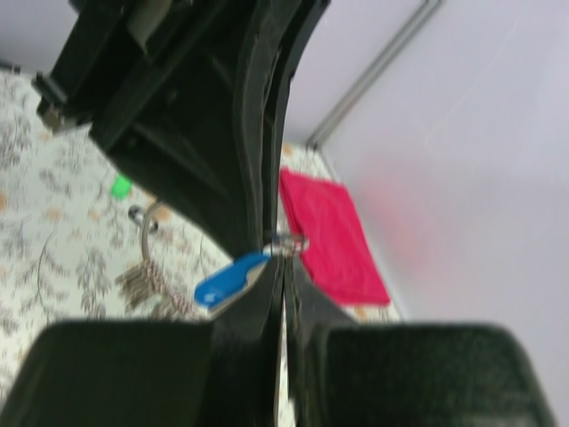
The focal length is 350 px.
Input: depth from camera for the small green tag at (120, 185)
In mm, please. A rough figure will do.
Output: 515 mm.
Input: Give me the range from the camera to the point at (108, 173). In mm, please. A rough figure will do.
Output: 520 mm.
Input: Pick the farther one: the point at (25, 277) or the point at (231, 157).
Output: The point at (25, 277).
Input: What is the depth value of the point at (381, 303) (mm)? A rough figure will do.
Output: 695 mm.
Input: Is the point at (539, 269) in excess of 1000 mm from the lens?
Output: No.
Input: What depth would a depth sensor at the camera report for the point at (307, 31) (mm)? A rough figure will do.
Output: 129 mm.
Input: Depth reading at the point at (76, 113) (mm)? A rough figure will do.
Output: 119 mm.
